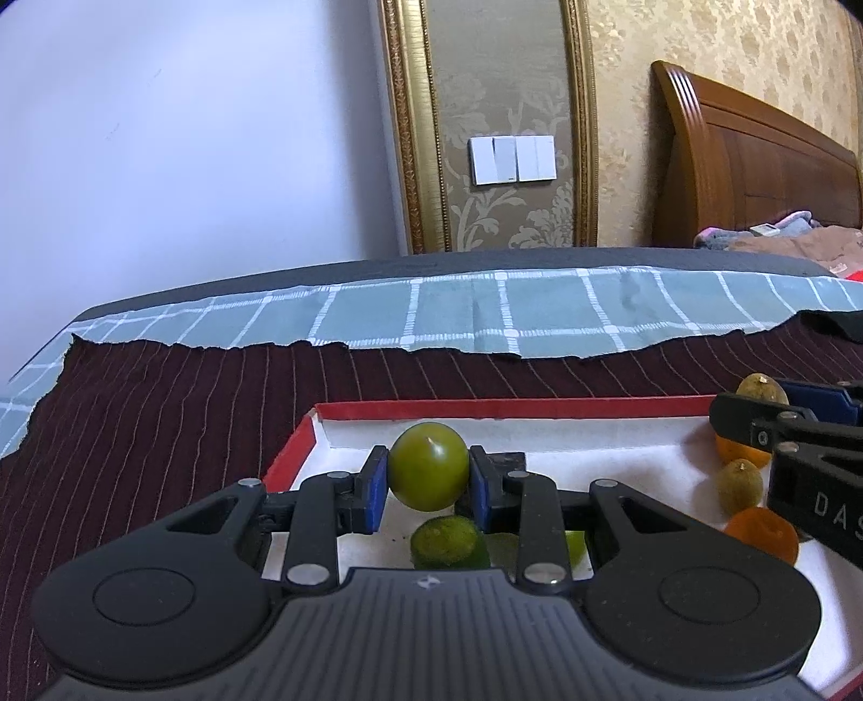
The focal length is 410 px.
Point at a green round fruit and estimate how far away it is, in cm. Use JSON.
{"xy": [426, 463], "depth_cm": 13.4}
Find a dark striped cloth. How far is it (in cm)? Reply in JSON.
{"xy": [142, 427], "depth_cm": 27.2}
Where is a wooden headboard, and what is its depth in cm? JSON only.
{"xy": [747, 164], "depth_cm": 74.7}
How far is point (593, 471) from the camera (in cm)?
20.3
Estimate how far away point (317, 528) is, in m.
0.08
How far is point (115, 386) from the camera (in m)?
0.32
